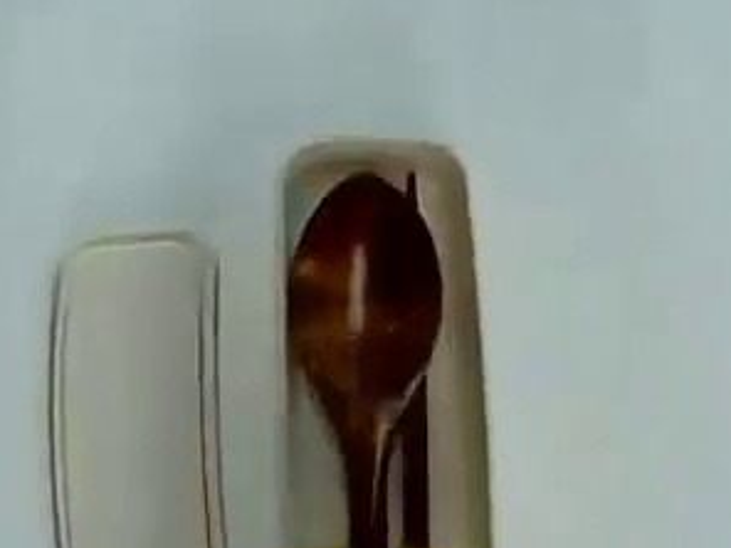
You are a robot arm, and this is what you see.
Quick one: the spot at pixel x=225, y=141 or the spot at pixel x=591, y=3, which is farther out from the camera?
[a] the spot at pixel x=225, y=141
[b] the spot at pixel x=591, y=3
b

Quick one: the spot at pixel x=223, y=119 or the spot at pixel x=119, y=467, which is farther out from the camera?
[a] the spot at pixel x=223, y=119
[b] the spot at pixel x=119, y=467
a

Quick one: the spot at pixel x=384, y=406 or the spot at pixel x=122, y=129, which is farther out from the camera?
[a] the spot at pixel x=384, y=406
[b] the spot at pixel x=122, y=129
b

Estimate how far from the lens the spot at pixel x=623, y=275 is.
[a] 162 millimeters
[b] 286 millimeters
[c] 52 millimeters
[d] 92 millimeters
a

Measure the straight-line distance from the spot at pixel x=225, y=141 to the spot at pixel x=119, y=467.
[a] 56 millimeters
[b] 109 millimeters
[c] 14 millimeters
[d] 28 millimeters
b

